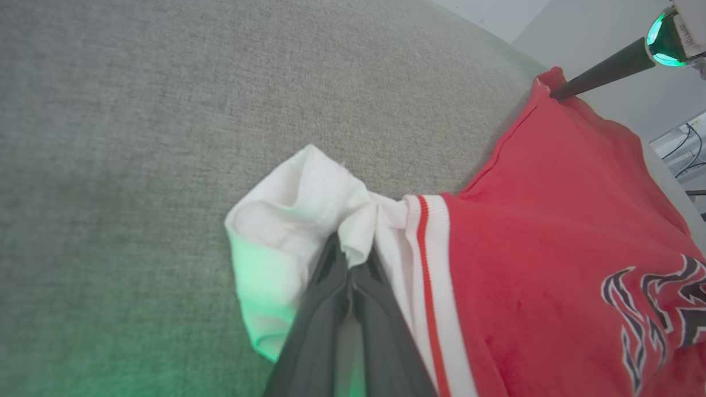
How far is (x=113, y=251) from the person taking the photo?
77mm

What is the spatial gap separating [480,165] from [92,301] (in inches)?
6.97

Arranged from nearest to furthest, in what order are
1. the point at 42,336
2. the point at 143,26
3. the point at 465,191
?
the point at 42,336 → the point at 143,26 → the point at 465,191

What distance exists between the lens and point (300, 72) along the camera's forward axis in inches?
5.08

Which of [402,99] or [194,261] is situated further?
[402,99]

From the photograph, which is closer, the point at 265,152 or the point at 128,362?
the point at 128,362

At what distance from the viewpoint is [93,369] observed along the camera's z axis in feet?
0.220

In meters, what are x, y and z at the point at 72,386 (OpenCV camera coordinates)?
(-0.069, 0.046, 0.064)

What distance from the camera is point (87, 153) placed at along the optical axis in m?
0.083

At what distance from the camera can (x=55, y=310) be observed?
2.67 inches

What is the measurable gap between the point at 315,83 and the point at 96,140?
8.5cm

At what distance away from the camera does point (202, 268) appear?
0.084 meters

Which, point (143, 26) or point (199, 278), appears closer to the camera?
point (199, 278)

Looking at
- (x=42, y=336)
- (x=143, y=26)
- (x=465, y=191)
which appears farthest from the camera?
(x=465, y=191)

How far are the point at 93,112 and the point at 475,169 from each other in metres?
0.171

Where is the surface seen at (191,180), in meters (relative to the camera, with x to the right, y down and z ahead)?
(-0.053, -0.006, 0.092)

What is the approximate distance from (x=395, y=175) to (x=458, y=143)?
0.188ft

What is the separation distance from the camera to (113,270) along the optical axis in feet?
0.248

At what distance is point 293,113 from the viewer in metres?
0.118

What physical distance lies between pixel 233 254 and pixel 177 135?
47 mm

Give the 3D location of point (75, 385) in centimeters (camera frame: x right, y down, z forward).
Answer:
(-6.8, 4.6, 6.5)

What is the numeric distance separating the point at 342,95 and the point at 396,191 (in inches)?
2.06

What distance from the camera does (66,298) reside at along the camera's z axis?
0.228 ft
